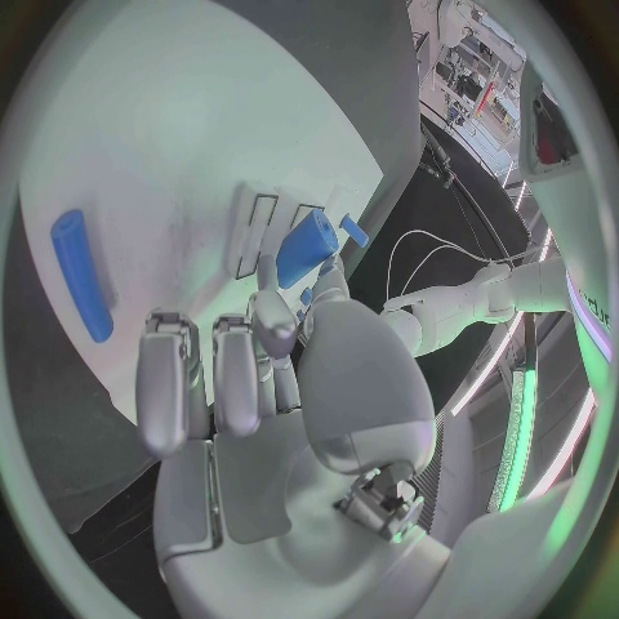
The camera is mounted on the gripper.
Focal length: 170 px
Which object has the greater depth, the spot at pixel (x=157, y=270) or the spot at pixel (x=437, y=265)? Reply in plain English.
The spot at pixel (x=437, y=265) is the farther one.

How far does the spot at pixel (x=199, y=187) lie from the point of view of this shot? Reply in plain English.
Maybe 7.0 cm.

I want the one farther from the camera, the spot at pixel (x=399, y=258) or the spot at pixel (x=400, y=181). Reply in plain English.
The spot at pixel (x=399, y=258) lies farther out.

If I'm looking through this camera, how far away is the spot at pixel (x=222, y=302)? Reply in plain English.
Maybe 14.6 cm.

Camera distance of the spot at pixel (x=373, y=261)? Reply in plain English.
Close to 68.7 cm.

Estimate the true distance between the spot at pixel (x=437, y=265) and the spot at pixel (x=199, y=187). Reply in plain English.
My estimate is 77.1 cm.

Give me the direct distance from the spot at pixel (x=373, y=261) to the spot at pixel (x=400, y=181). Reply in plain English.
The distance is about 32.2 cm.

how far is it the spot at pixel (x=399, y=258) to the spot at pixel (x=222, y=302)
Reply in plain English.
~67.5 cm

